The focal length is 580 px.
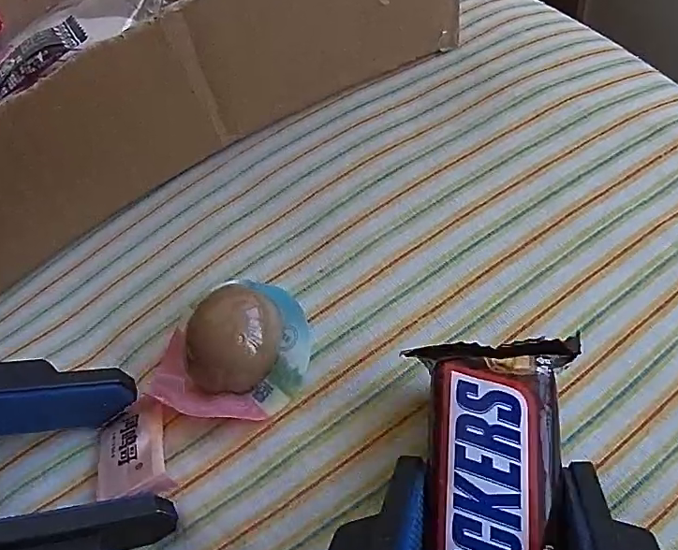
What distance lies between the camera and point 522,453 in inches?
3.97

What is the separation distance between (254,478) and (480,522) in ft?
0.190

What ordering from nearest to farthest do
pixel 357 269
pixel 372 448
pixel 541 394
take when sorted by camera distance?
pixel 541 394
pixel 372 448
pixel 357 269

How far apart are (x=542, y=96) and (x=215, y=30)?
0.360 feet

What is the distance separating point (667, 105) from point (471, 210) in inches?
3.46

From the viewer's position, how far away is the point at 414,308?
0.147 metres

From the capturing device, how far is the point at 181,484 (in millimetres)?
134

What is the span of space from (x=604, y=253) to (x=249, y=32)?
0.405 feet

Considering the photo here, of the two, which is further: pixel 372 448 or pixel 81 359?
pixel 81 359

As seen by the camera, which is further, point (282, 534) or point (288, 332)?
point (288, 332)

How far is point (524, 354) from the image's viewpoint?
0.114 m

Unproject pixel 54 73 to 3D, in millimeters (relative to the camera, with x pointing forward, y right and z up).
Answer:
(140, -82, 56)

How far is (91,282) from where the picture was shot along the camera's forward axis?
17.9cm

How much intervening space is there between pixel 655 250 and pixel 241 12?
138mm

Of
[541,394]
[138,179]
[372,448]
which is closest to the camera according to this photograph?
[541,394]

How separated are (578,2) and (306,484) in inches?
26.37

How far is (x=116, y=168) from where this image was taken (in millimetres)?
178

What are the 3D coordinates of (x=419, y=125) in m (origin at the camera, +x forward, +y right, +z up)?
(0.187, 0.025, 0.050)

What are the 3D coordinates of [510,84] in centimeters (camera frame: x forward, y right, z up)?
(19.0, 5.8, 6.9)

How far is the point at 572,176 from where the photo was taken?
16.2 centimetres

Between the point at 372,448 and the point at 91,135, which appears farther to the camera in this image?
the point at 91,135

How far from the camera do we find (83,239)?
19.1 centimetres

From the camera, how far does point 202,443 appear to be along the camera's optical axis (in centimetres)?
13.9
